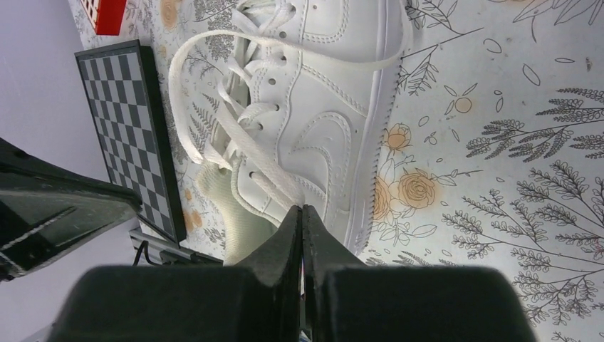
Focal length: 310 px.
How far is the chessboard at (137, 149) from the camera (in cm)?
50.3
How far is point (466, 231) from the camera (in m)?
0.20
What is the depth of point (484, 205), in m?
0.19
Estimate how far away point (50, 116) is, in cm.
65.5
